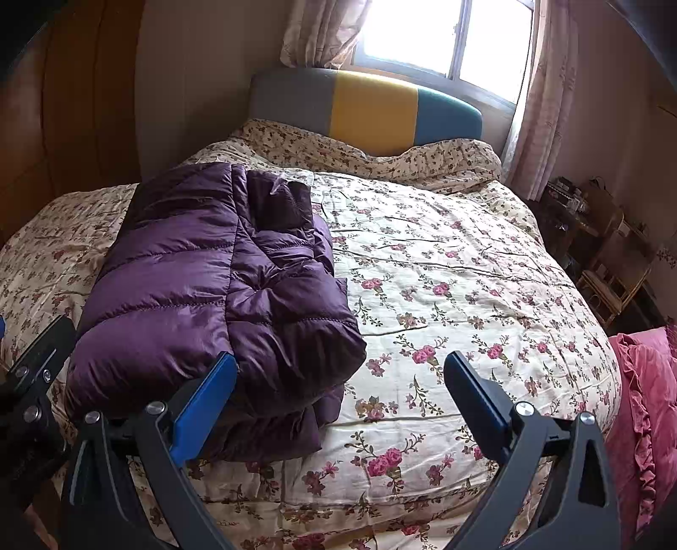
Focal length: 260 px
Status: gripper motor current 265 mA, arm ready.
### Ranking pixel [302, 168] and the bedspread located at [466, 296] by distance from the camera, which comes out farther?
Pixel [302, 168]

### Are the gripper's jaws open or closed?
open

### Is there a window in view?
yes

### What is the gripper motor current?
265 mA

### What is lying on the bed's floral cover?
a purple quilted jacket or puffy bundle

